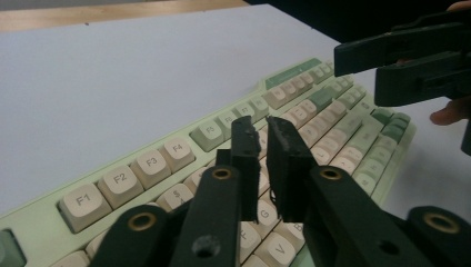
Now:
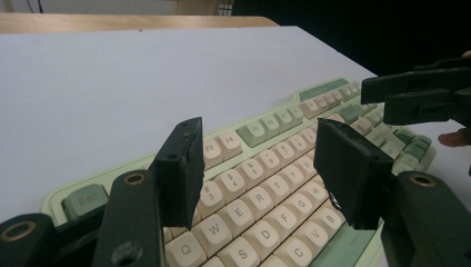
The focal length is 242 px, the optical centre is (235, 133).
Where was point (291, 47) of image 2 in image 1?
[262, 27]
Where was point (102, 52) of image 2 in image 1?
[39, 54]
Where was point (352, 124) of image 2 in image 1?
[325, 109]
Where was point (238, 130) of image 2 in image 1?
[191, 133]
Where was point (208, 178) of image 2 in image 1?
[150, 199]
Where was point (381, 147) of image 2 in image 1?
[356, 132]
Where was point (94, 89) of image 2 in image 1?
[26, 100]
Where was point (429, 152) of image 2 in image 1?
[408, 131]
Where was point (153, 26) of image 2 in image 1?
[105, 17]
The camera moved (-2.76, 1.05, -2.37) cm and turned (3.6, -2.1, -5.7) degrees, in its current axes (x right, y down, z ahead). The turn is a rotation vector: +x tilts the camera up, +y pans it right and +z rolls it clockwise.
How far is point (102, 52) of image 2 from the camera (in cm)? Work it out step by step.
Same point in image 1: (39, 54)
Lens distortion: small
Corrected for the turn = (39, 54) rotated by (-3.6, 2.1, 5.7) degrees = (65, 55)
Parallax in x = 65 - 102 = -37 px
Pixels from centre = 65 - 235 = -170 px
Depth = (focal length * move right - pixels from centre * move ahead) / parallax = (242 * (-2.76) - (-170) * (-2.37)) / (-37) = (-667.92 - 402.9) / (-37) = -1070.82 / (-37) = 28.9 cm
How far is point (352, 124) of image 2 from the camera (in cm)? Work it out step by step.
Same point in image 1: (325, 109)
Lens distortion: small
Corrected for the turn = (325, 109) rotated by (-3.6, 2.1, 5.7) degrees = (336, 134)
Parallax in x = 336 - 352 = -16 px
Pixels from centre = 336 - 235 = 101 px
Depth = (focal length * move right - pixels from centre * move ahead) / parallax = (242 * (-2.76) - 101 * (-2.37)) / (-16) = (-667.92 - (-239.37)) / (-16) = -428.55 / (-16) = 26.8 cm
